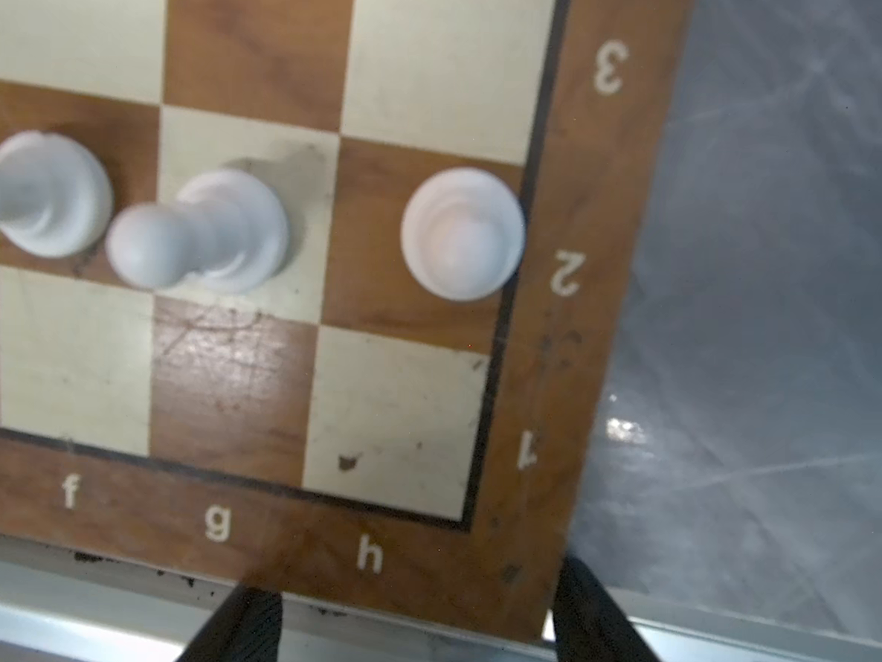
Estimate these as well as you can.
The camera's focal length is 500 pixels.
In which direction and by how much should the end effector translate sideways to align with the white pawn located at (x=465, y=227), in millimeters? Answer in JSON. Positive means right.
Answer:
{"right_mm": 7}
What's the distance to the white pawn located at (x=465, y=227) from the camera position, in millimeters? Answer in JSON.
Answer:
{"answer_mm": 63}
How far must the end effector move forward until its tips are level with the board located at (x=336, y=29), in millimeters? Answer in JSON.
Answer:
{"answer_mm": 15}
